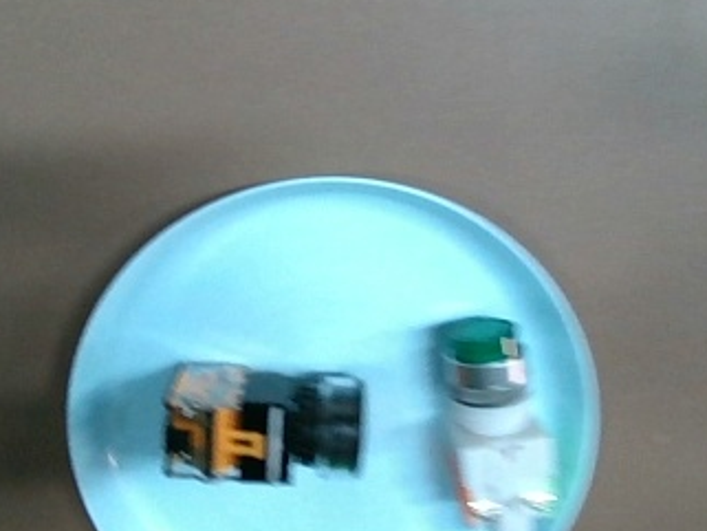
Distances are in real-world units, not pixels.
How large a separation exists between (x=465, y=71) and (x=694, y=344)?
132 mm

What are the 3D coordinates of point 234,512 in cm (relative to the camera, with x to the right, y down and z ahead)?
(-4.5, 9.3, 32.3)

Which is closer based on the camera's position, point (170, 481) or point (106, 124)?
point (106, 124)

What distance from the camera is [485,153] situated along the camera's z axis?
0.966 feet

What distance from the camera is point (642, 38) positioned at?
0.29m

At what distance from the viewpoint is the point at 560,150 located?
11.63 inches

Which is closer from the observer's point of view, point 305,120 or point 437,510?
point 305,120

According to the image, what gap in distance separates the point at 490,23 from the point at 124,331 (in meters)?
0.16

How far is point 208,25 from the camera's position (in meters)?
0.28

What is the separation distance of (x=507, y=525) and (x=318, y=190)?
130 millimetres

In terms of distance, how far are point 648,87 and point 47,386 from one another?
0.779ft

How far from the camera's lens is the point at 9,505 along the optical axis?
32.2cm

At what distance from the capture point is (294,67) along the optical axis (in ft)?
0.93

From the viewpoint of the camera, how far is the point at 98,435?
0.30m

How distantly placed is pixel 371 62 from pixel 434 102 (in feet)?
0.08

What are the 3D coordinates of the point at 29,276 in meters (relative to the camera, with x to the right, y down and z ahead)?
(-0.115, 0.004, 0.298)

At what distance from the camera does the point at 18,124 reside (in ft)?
0.93

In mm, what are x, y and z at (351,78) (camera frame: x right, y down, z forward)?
(-1, -63, 285)

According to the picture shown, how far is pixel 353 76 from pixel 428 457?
14.2 cm

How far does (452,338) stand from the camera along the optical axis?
29.4 cm
